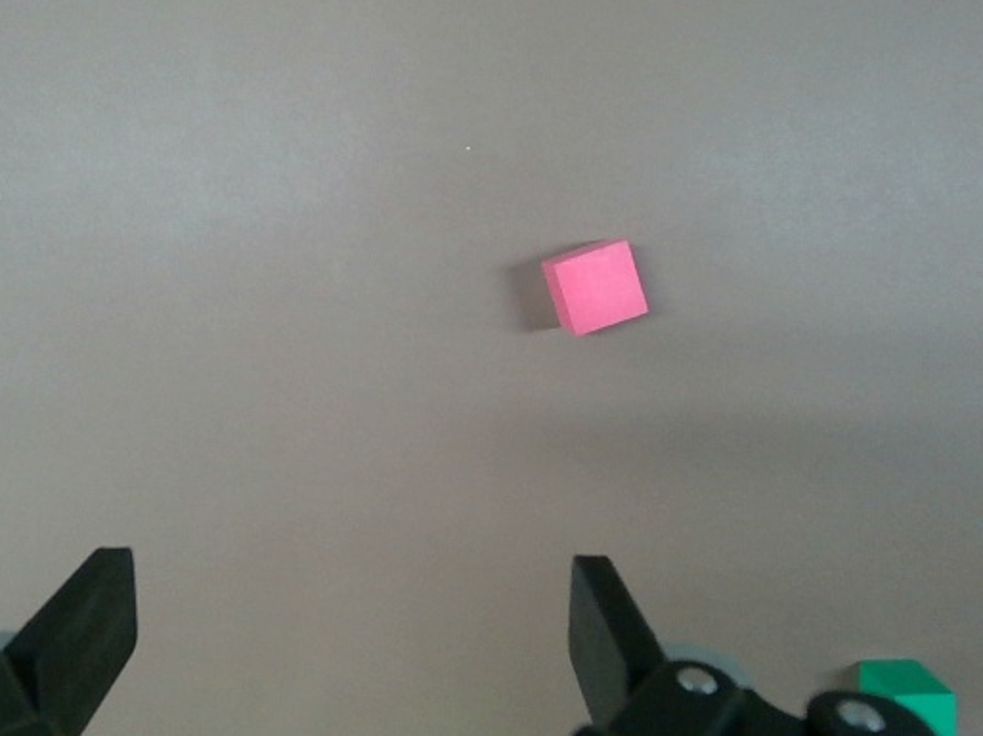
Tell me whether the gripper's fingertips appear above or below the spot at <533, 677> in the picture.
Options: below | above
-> above
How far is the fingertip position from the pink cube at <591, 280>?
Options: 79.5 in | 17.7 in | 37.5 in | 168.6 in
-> 17.7 in
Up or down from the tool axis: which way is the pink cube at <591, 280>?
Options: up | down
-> up
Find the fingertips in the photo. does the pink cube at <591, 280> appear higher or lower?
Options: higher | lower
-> higher
